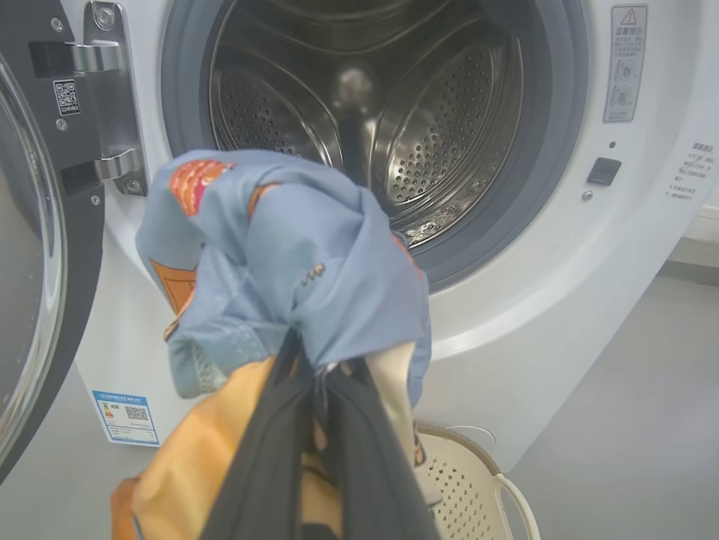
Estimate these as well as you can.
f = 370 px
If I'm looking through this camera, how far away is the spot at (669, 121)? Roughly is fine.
approx. 12 inches

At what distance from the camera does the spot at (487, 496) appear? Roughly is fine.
approx. 17 inches

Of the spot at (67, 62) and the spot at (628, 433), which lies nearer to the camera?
the spot at (67, 62)

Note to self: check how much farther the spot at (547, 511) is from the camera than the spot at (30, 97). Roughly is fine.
approx. 14 inches

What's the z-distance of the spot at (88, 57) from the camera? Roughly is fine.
approx. 9 inches

